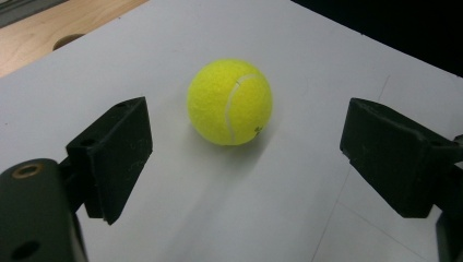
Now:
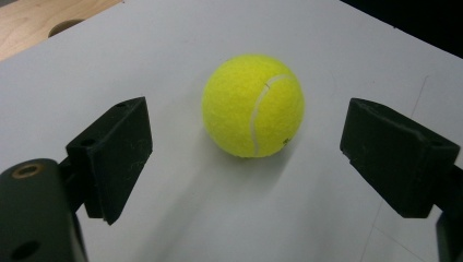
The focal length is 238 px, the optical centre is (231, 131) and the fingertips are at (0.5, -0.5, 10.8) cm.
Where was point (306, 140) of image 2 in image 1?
[281, 131]
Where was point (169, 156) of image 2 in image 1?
[161, 148]
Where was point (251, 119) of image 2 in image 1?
[226, 110]
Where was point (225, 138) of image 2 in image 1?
[206, 127]
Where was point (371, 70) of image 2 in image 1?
[340, 72]
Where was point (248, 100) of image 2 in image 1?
[223, 95]
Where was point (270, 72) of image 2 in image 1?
[240, 72]
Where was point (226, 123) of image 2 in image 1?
[206, 115]
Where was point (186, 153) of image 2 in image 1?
[175, 145]
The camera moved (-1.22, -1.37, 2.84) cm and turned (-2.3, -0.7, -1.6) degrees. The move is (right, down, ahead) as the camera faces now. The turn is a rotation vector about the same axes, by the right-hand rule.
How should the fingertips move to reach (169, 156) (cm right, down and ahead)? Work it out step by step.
Match in image 1: (161, 148)
Lens distortion: small
Without the rotation = (161, 148) rotated by (2.3, 0.7, 1.6) degrees = (164, 136)
Disparity in y = 136 - 156 = -20 px
Pixels from centre = 136 - 131 = 5 px
Depth = (focal length * move down - pixels from centre * move ahead) / disparity = (238 * (-1.37) - 5 * 2.84) / (-20) = (-326.06 - 14.2) / (-20) = -340.26 / (-20) = 17.0 cm
Right of the camera = (x - centre x) * depth / focal length = (169 - 231) * 17.0 / 238 = -4.4 cm
Down from the camera = (y - centre y) * depth / focal length = (156 - 131) * 17.0 / 238 = 1.8 cm
Offset = (right, down, depth) - fingertips = (-4.4, 1.8, 17.0) - (0.5, -0.5, 10.8) = (-4.9, 2.3, 6.2) cm
Between the fingers? no
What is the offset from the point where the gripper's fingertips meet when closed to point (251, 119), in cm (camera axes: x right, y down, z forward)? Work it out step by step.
Match in image 1: (226, 110)
Lens distortion: small
Without the rotation = (226, 110) rotated by (2.3, 0.7, 1.6) degrees = (230, 100)
Disparity in x = 230 - 251 = -21 px
Pixels from centre = 230 - 231 = -1 px
Depth = (focal length * move right - pixels from centre * move ahead) / disparity = (238 * (-1.22) - (-1) * 2.84) / (-21) = (-290.36 - (-2.84)) / (-21) = -287.52 / (-21) = 13.7 cm
Right of the camera = (x - centre x) * depth / focal length = (251 - 231) * 13.7 / 238 = 1.2 cm
Down from the camera = (y - centre y) * depth / focal length = (119 - 131) * 13.7 / 238 = -0.7 cm
Offset = (right, down, depth) - fingertips = (1.2, -0.7, 13.7) - (0.5, -0.5, 10.8) = (0.7, -0.2, 2.9) cm
Between the fingers? no
